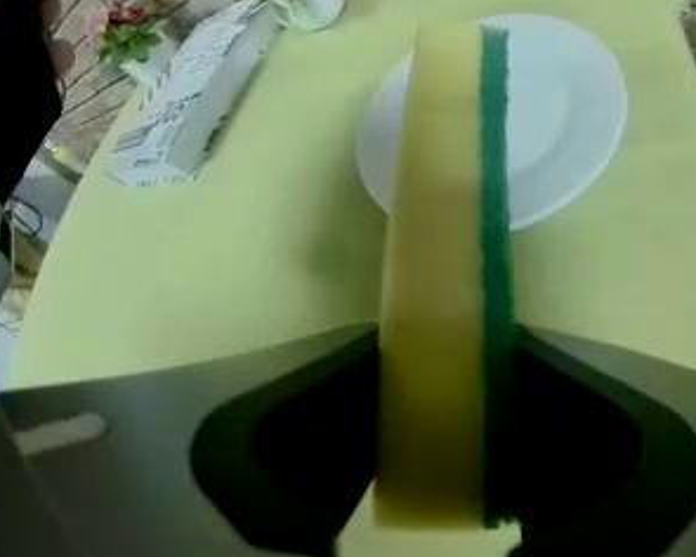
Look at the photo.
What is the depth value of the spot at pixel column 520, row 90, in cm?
16.2 cm
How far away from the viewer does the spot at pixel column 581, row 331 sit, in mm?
127 mm
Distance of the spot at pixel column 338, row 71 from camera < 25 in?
yep
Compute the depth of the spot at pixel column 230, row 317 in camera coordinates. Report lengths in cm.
25.2 cm
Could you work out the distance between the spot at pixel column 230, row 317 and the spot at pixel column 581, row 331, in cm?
20.9 cm
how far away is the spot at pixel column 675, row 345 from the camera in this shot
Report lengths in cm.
10.3 cm
